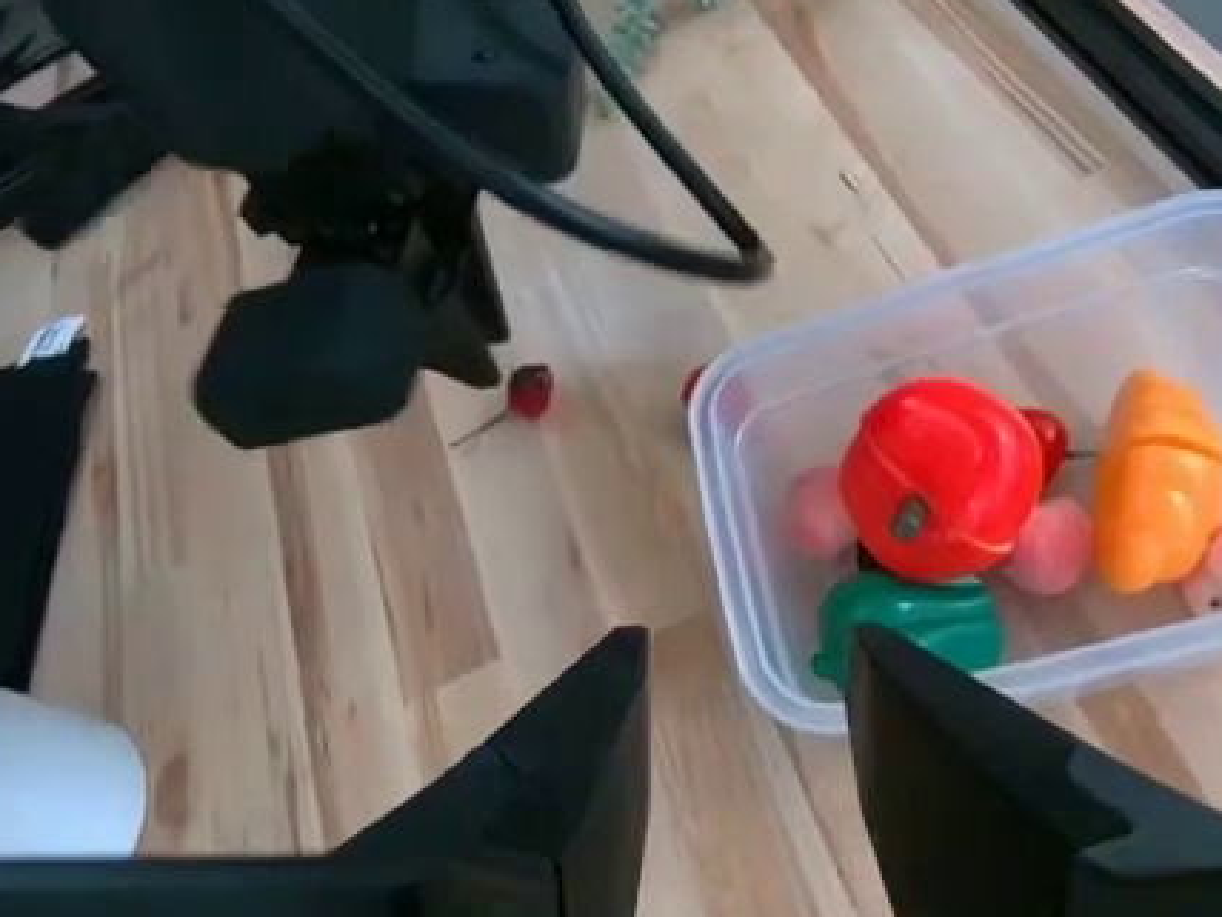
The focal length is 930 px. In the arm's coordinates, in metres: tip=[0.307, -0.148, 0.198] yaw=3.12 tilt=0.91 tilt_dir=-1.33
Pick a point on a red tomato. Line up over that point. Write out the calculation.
Red tomato: at (943, 458)
Spot straight below the gripper: (917, 884)
Offset right in the picture ≈ 0.026 m
Offset up in the picture ≈ 0.103 m
Picture right, in the arm's axes = (cos(yaw), sin(yaw)) = (cos(3.12), sin(3.12)) = (-1.000, 0.022)
Picture up, in the arm's axes = (-sin(yaw), cos(yaw)) = (-0.022, -1.000)
Move = offset right × picture right + offset up × picture up = 0.026 × (-1.000, 0.022) + 0.103 × (-0.022, -1.000) = (-0.028, -0.102) m
New position = tip + move = (0.307, -0.148) + (-0.028, -0.102) = (0.279, -0.250) m
Distance to move = √((-0.028)² + (-0.102)²) = 0.106 m
Lined up to begin with (within 0.02 m)? 0.106 ≥ 0.02, so no
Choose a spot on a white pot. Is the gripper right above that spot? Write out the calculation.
White pot: at (55, 784)
Spot straight below the gripper: (917, 884)
Offset right in the picture ≈ -0.309 m
Offset up in the picture ≈ 0.038 m
Picture right, in the arm's axes = (cos(yaw), sin(yaw)) = (cos(3.12), sin(3.12)) = (-1.000, 0.022)
Picture up, in the arm's axes = (-sin(yaw), cos(yaw)) = (-0.022, -1.000)
Move = offset right × picture right + offset up × picture up = -0.309 × (-1.000, 0.022) + 0.038 × (-0.022, -1.000) = (0.308, -0.045) m
New position = tip + move = (0.307, -0.148) + (0.308, -0.045) = (0.615, -0.193) m
Distance to move = √(0.308² + (-0.045)²) = 0.311 m
Lined up (within 0.02 m)? 0.311 ≥ 0.02, so no
